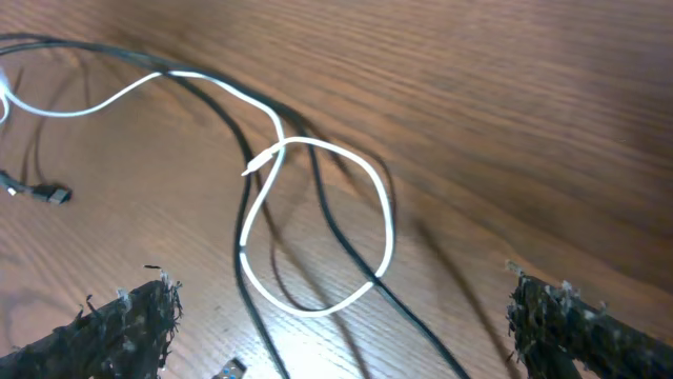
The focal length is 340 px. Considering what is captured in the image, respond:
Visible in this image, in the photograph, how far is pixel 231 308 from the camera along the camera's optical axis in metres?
0.23

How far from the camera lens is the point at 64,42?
14.51 inches

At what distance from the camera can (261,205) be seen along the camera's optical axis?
24.8cm

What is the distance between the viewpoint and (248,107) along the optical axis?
0.896 ft

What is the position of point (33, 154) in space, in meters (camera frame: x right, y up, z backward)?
(-0.301, 0.034, -0.338)

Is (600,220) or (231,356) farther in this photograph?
(231,356)

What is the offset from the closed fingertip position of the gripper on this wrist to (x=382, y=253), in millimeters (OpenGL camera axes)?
(31, -6, -120)

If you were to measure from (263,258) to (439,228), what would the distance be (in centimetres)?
11.9

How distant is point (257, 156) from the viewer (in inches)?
10.19

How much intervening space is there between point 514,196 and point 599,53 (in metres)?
0.10

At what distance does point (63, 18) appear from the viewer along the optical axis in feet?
1.25

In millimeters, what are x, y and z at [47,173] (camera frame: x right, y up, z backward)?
(-275, 14, -325)

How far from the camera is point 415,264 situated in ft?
0.68

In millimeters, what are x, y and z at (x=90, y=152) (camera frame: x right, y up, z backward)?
(-226, 33, -315)

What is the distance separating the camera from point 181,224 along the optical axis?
10.42 inches

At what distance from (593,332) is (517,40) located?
0.21m

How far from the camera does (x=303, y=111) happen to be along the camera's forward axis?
257mm

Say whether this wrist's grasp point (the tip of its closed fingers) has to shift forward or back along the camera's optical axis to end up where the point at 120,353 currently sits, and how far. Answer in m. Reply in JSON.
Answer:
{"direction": "back", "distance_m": 0.019}

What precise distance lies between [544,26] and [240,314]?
27.8 cm

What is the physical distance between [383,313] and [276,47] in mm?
219

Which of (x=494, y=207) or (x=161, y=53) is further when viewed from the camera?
(x=161, y=53)

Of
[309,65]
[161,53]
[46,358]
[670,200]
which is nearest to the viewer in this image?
[46,358]

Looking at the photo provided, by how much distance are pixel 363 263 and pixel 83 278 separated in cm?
23.7

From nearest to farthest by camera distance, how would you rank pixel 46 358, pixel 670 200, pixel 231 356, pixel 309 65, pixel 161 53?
1. pixel 46 358
2. pixel 670 200
3. pixel 231 356
4. pixel 309 65
5. pixel 161 53

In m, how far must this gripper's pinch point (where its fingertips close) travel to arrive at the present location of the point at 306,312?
0.13

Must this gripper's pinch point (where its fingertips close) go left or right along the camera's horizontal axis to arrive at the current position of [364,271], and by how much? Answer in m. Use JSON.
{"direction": "right", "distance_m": 0.020}

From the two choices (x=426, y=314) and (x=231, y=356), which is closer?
(x=426, y=314)
